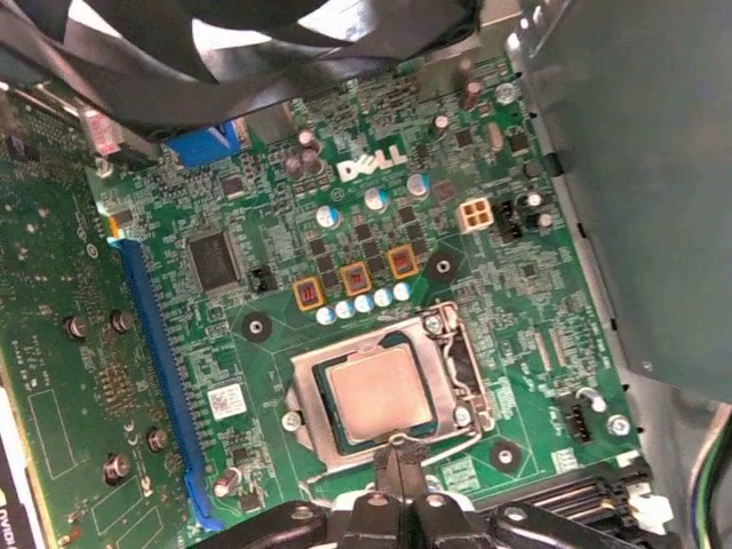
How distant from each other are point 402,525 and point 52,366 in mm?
97

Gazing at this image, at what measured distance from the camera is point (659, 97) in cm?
11.7

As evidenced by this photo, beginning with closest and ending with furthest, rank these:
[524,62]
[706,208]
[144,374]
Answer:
[706,208], [144,374], [524,62]

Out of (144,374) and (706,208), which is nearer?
(706,208)

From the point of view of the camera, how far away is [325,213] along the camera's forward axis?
0.17 m

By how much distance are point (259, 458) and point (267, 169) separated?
0.11 meters

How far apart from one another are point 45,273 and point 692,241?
178 mm

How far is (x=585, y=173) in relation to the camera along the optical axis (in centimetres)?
16.6

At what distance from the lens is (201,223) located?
0.576 ft

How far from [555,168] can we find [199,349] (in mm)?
157

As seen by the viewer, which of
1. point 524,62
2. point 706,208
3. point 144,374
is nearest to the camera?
point 706,208

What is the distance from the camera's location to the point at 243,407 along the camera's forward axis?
173mm

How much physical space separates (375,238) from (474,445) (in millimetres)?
87

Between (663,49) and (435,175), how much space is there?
0.262ft

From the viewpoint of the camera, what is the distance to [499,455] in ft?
0.56

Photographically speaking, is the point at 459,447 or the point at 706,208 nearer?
the point at 706,208

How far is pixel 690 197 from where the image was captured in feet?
0.39

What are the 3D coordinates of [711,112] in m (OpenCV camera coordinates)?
(0.080, -0.039, 0.103)

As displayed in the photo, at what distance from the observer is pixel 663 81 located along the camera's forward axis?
0.376 ft

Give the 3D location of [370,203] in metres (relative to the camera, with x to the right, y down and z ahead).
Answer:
(0.002, -0.028, 0.164)

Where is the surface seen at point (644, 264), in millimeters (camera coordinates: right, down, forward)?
(92, -5, 147)

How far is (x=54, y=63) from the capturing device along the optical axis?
86 mm
